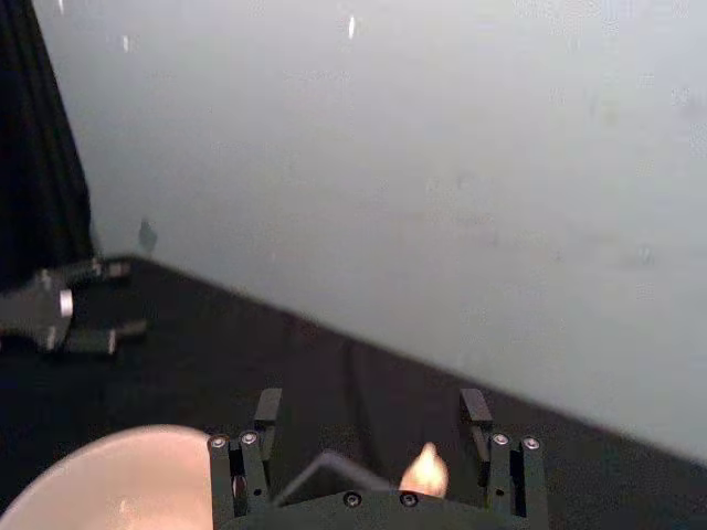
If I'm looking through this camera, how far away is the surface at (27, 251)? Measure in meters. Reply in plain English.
The photo places the surface at (27, 251) at a depth of 0.878 metres.
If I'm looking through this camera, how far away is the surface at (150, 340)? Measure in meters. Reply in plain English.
The photo places the surface at (150, 340) at a depth of 0.558 metres.
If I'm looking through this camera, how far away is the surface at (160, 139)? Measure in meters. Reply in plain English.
The photo places the surface at (160, 139) at a depth of 0.689 metres.
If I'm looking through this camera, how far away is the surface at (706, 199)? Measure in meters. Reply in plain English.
The photo places the surface at (706, 199) at a depth of 0.317 metres.
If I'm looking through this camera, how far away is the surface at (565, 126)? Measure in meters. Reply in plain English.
The photo places the surface at (565, 126) at a depth of 0.356 metres.
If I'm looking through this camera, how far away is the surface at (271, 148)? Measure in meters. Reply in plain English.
The photo places the surface at (271, 148) at a depth of 0.556 metres.
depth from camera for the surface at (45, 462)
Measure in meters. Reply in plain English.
From the lens, the surface at (45, 462) is about 0.375 metres away.
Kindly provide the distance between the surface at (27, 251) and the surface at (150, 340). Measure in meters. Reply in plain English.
The distance of the surface at (27, 251) from the surface at (150, 340) is about 0.530 metres.
